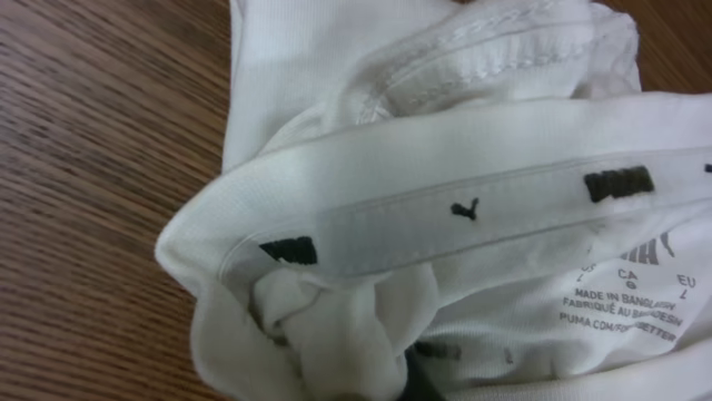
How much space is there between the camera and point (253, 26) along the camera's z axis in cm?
9.5

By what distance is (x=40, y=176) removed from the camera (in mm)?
81

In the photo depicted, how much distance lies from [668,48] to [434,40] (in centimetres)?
14.8

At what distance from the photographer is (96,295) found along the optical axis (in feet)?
0.28

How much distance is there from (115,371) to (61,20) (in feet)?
0.27

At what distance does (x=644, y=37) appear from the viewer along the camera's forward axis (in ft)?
0.52

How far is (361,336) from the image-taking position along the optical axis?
7.4 centimetres

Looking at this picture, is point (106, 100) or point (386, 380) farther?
point (106, 100)

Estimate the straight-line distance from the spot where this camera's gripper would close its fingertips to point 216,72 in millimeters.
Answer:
77

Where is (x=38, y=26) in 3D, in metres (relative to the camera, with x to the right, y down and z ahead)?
(-0.071, -0.039, 0.081)

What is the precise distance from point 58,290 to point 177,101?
5.2 centimetres

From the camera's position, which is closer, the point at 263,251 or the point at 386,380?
the point at 386,380

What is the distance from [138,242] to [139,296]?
0.01m

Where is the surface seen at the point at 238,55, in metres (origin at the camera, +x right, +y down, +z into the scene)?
(-0.030, -0.038, 0.096)

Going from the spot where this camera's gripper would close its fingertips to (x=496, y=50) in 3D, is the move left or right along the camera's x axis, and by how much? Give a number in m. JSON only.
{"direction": "right", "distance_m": 0.038}

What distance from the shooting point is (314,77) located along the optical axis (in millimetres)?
99

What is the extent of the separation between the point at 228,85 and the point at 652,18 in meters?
0.19

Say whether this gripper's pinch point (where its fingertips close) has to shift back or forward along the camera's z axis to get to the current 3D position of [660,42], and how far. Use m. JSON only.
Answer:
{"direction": "forward", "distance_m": 0.069}

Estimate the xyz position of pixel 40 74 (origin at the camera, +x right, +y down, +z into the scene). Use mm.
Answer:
(-71, -28, 81)

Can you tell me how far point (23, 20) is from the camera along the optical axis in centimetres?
8.0

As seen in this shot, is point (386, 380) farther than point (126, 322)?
No

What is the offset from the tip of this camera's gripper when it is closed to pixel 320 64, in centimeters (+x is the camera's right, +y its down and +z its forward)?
(-0.8, -7.2, 0.4)

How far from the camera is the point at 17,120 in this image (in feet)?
0.26

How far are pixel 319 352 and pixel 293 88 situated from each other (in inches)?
2.62

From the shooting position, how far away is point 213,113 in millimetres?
94
